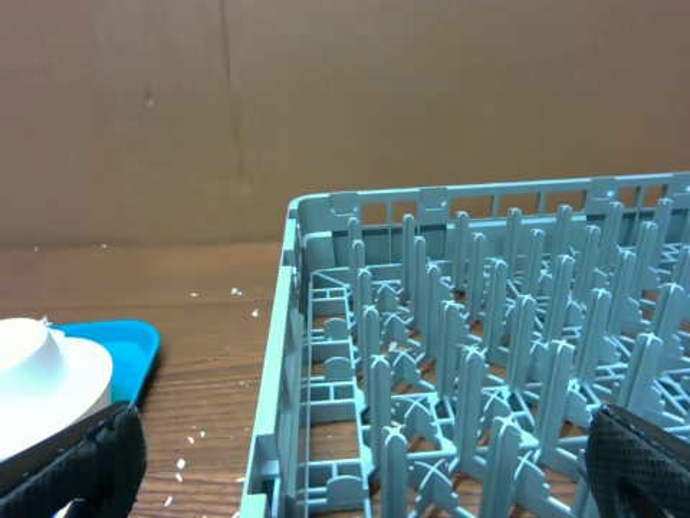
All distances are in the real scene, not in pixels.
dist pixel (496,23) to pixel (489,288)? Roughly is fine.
13 inches.

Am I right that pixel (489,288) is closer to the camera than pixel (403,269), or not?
Yes.

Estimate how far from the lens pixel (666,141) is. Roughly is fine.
23 inches.

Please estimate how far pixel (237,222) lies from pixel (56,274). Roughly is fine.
9 inches.

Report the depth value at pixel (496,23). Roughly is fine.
21 inches.

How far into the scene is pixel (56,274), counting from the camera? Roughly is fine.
23 inches.

